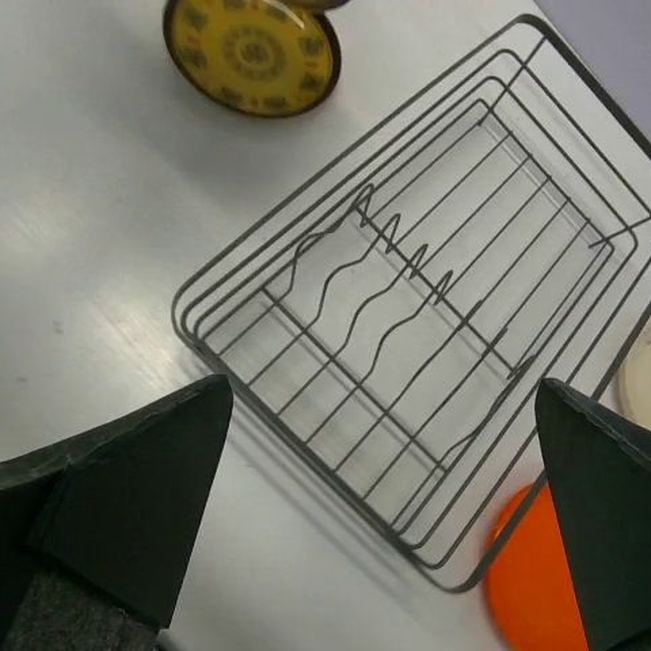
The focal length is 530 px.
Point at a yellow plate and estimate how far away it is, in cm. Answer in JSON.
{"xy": [263, 57], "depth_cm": 46.8}
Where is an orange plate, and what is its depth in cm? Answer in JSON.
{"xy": [529, 586], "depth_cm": 44.5}
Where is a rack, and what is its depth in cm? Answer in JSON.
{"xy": [492, 243], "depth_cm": 51.7}
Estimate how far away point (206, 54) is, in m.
0.448
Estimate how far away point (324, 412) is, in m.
0.419
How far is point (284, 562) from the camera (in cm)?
38.6
